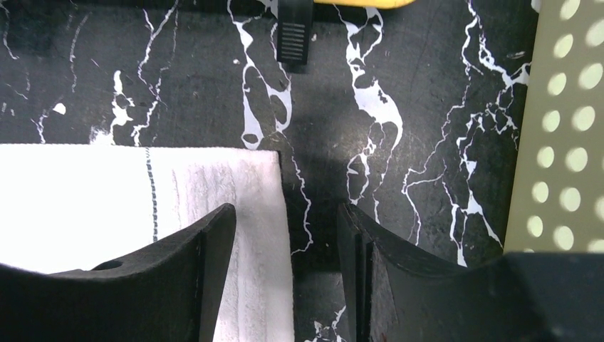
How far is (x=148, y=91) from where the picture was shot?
0.15 meters

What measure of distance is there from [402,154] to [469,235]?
5.4 centimetres

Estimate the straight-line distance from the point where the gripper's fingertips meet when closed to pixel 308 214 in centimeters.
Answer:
1.4

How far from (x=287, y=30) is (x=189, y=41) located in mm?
58

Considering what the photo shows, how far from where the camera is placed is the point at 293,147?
0.503 feet

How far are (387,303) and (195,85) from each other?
13.0 cm

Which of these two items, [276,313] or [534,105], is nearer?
[534,105]

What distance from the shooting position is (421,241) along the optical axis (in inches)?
6.18

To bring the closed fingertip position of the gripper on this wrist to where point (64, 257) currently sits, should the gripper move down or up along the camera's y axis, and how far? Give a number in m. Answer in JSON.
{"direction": "down", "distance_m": 0.025}

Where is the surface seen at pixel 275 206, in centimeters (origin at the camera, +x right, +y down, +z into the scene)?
(-1.3, 1.6, 15.3)

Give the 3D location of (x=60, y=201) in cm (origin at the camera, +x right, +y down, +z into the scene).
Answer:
(-12.1, 1.4, 15.3)

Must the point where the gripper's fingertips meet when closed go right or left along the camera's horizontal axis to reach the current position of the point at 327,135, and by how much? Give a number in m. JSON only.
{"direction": "right", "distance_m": 0.020}

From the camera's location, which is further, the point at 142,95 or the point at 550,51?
the point at 142,95

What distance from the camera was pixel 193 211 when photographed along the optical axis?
15.2cm

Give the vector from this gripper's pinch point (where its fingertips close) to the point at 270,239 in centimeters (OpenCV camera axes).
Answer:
(-0.8, 1.6, 0.5)

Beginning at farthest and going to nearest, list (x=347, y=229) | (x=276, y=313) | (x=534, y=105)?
1. (x=276, y=313)
2. (x=534, y=105)
3. (x=347, y=229)

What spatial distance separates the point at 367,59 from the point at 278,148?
61 mm

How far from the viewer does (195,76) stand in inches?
5.92

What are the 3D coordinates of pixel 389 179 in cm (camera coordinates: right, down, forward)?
(4.3, 0.2, 15.4)

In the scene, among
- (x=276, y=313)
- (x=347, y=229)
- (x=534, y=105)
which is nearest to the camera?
(x=347, y=229)

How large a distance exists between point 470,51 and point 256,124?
109 millimetres

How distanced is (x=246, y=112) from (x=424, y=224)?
0.344ft

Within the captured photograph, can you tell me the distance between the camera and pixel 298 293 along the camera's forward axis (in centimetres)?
16.2

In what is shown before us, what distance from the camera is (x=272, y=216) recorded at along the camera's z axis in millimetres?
153

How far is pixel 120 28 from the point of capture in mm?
149

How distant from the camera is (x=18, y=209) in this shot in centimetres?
15.5
